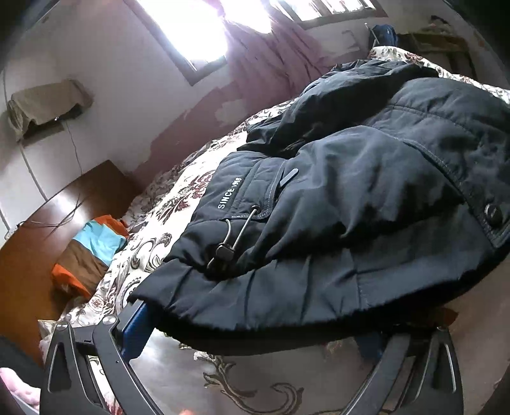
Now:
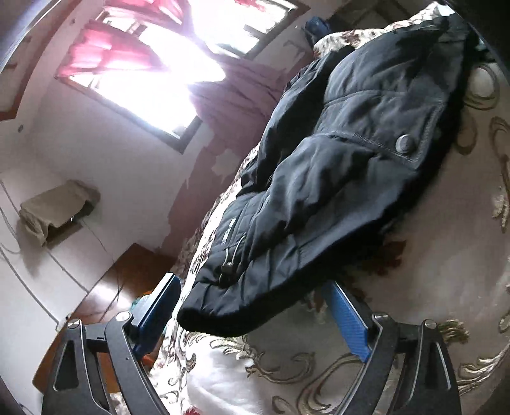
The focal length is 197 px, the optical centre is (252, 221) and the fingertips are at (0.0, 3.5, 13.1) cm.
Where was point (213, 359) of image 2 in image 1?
[163, 350]
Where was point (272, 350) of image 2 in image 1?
[247, 365]
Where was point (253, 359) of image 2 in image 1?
[217, 367]
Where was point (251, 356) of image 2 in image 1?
[213, 361]
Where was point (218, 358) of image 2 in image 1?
[169, 351]
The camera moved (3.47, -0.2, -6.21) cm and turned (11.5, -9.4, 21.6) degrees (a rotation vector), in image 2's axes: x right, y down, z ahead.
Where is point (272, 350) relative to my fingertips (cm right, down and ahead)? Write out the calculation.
In image 1: (247, 365)
Lens distortion: too large to triangulate
Estimated depth ≈ 14.4 cm
Right of the camera ≈ 1.8 cm
Down from the camera ≈ 11.1 cm
From the fingertips = (right, down, depth) - fingertips = (1.8, 11.1, 14.4) - (0.0, 3.5, 13.1) = (1.8, 7.6, 1.3) cm
Between the fingers? no
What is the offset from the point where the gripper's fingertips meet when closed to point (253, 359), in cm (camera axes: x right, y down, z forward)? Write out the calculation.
In image 1: (217, 367)
Lens distortion: too large to triangulate
Estimated depth ≈ 15.0 cm
Right of the camera ≈ 0.1 cm
Down from the camera ≈ 12.7 cm
From the fingertips = (right, down, depth) - fingertips = (0.1, 12.7, 15.0) - (0.0, 3.5, 13.1) = (0.1, 9.2, 1.9) cm
Between the fingers? no
